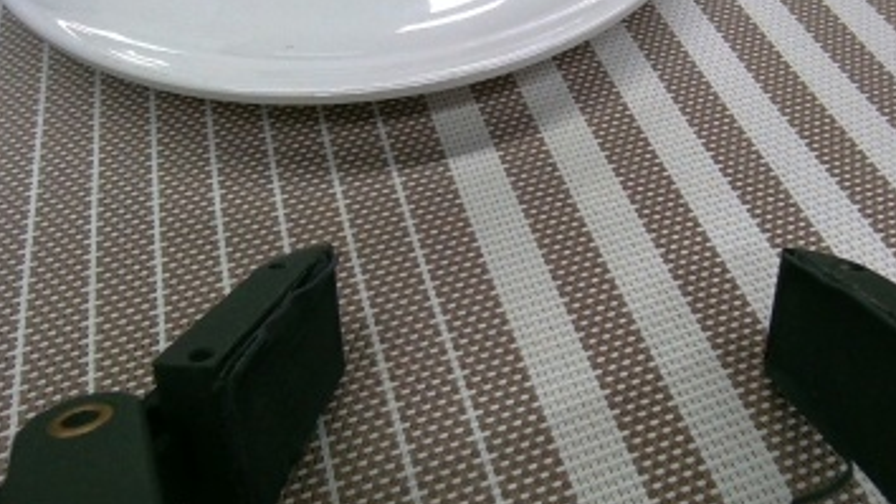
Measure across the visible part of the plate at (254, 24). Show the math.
True span ≈ 12.7 cm
Edges: (26, 24), (611, 24)
Span in the image = 611 - 26 = 585 px
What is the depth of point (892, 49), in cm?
14.1
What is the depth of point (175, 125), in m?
0.129
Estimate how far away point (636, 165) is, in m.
0.123
